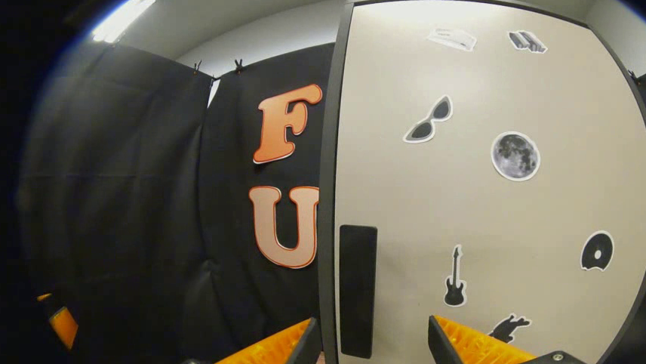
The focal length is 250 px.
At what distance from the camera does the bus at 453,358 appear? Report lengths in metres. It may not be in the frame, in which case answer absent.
absent
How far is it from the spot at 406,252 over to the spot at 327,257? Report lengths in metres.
0.070m
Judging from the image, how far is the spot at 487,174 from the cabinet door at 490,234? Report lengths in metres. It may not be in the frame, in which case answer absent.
0.059m
